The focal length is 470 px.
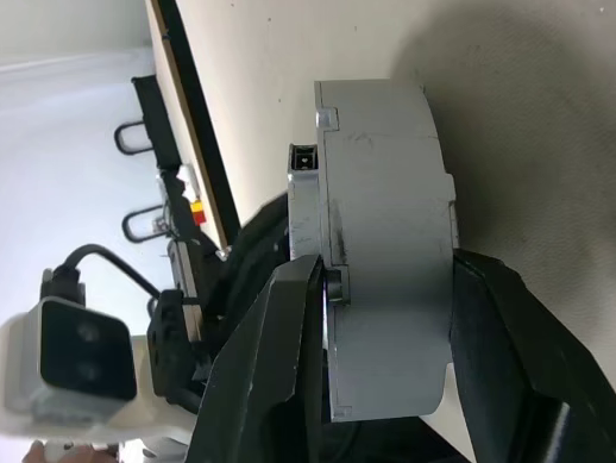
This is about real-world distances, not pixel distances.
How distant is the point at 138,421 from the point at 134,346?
0.096 ft

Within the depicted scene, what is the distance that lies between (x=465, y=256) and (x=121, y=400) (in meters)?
0.143

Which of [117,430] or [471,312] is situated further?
[117,430]

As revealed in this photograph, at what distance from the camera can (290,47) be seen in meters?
0.228

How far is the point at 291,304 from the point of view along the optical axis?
74mm

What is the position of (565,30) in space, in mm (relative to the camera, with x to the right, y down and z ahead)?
(48, -37, 83)

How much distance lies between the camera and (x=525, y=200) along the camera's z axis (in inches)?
4.17

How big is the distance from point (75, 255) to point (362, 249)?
0.167m

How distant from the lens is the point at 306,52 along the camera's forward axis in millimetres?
210

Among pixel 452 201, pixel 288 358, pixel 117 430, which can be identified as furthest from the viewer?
pixel 117 430

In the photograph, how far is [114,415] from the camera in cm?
17.8

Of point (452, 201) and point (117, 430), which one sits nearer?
point (452, 201)

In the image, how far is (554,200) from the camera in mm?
98

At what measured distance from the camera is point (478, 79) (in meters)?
0.108

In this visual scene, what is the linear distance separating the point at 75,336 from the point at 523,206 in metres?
0.156

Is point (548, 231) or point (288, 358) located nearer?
point (288, 358)

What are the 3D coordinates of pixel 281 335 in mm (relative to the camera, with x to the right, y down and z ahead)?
(-4, 15, 69)

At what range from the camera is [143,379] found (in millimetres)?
193

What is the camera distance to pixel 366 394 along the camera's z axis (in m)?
0.103

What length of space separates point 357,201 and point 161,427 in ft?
0.487

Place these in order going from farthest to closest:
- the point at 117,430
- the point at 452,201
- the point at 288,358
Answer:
the point at 117,430, the point at 452,201, the point at 288,358

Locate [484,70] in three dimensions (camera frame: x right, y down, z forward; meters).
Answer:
(0.041, -0.037, 0.106)
